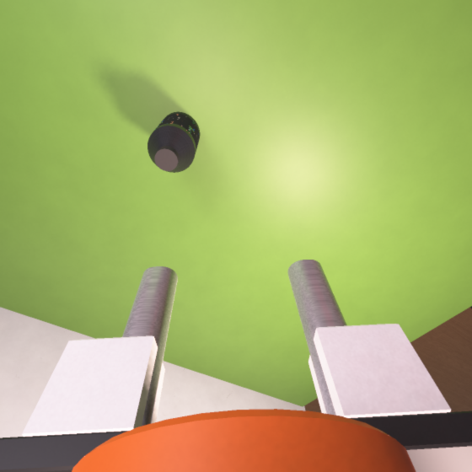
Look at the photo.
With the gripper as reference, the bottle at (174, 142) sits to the left.
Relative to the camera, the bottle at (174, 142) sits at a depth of 37.4 cm.
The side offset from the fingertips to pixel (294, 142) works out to 12.2 cm right.
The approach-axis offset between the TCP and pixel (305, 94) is 41.3 cm.
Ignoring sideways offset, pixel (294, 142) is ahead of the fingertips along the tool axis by 41.1 cm.
